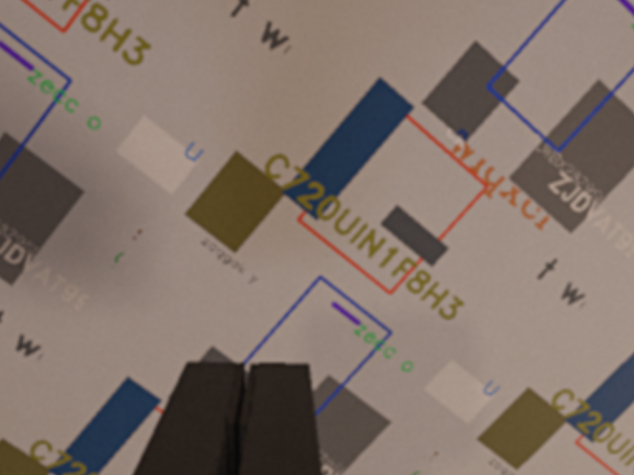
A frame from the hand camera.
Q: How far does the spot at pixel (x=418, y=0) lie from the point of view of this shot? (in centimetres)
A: Around 16.6 centimeters.
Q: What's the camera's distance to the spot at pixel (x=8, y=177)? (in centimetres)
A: Around 17.2 centimeters.
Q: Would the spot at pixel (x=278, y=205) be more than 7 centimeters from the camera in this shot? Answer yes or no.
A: Yes.
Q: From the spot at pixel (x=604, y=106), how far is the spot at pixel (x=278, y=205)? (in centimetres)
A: Around 6.8 centimeters.
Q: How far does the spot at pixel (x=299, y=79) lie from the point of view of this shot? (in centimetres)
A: Around 16.9 centimeters.
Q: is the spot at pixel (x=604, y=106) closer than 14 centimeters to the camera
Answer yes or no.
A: No.
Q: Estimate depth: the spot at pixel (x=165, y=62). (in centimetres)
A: Around 16.7 centimeters.
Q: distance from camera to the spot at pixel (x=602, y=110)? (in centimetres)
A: Around 17.3 centimeters.
